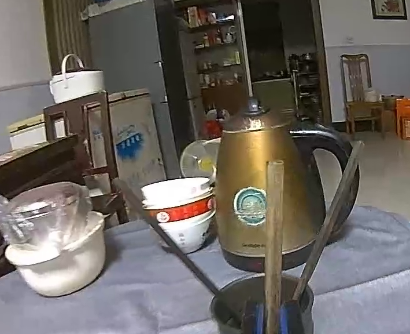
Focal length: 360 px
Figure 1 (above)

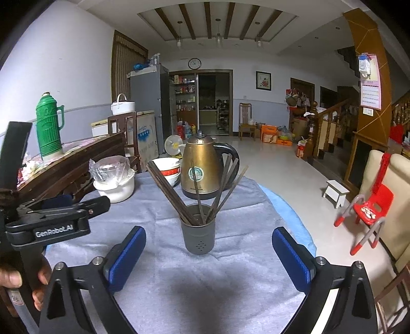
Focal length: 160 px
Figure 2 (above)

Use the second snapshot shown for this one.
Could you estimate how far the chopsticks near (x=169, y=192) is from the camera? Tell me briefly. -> 0.33 meters from the camera.
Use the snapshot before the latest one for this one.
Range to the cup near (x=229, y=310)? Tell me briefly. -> Close to 0.26 meters.
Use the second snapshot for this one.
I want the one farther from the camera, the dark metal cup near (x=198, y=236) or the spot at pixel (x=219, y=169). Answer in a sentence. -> It would be the spot at pixel (x=219, y=169).
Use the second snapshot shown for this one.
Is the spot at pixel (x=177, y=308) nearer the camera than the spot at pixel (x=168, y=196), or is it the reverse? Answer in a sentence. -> The spot at pixel (x=177, y=308) sits closer.
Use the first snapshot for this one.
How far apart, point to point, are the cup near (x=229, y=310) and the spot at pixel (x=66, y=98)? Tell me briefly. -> 1.83 meters or so.
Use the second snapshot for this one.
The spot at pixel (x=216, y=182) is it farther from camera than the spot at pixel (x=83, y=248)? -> yes
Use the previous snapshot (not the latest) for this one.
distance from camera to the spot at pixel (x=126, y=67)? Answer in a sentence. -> The depth is 2.84 meters.
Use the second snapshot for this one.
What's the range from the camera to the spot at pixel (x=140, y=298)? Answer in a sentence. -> It's 0.23 meters away.
